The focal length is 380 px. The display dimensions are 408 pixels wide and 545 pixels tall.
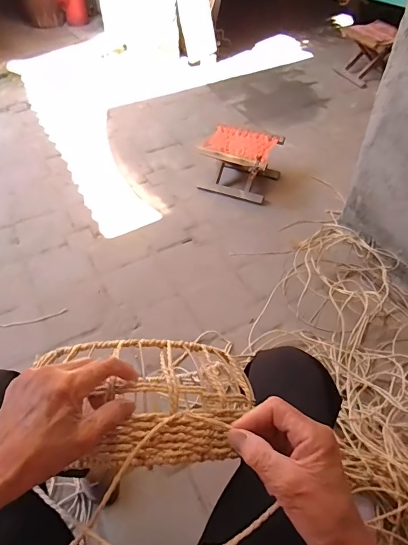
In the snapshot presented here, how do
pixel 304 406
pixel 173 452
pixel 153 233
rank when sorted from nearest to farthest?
pixel 173 452, pixel 304 406, pixel 153 233

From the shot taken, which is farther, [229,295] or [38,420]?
[229,295]

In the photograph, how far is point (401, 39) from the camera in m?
0.95

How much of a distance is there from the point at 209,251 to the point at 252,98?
127.8 centimetres

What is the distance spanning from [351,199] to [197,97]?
49.33 inches

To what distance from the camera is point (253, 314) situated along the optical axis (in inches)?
46.30

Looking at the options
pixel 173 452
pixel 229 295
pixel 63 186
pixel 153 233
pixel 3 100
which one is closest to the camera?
pixel 173 452

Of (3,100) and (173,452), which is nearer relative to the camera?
(173,452)

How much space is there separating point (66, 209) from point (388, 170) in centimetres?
118.9

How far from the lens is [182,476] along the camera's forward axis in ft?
2.90

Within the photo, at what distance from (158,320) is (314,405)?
2.361 ft

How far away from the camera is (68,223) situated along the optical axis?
4.929 feet

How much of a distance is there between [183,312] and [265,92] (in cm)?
169.4

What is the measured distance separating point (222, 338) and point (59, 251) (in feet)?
2.30

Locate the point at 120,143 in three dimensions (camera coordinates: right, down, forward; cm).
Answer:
(-41.2, -63.1, 188.4)

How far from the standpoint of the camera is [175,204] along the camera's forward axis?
5.107 feet

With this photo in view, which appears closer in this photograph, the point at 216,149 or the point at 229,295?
the point at 229,295

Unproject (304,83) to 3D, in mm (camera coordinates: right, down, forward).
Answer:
(629, -1179, 2412)

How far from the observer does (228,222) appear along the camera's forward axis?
1.48m

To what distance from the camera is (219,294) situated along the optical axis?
1.24m

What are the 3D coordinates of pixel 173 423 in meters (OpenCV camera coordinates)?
(-0.030, 0.144, 0.366)

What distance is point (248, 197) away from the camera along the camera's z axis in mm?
1553

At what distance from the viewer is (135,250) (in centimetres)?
138.4
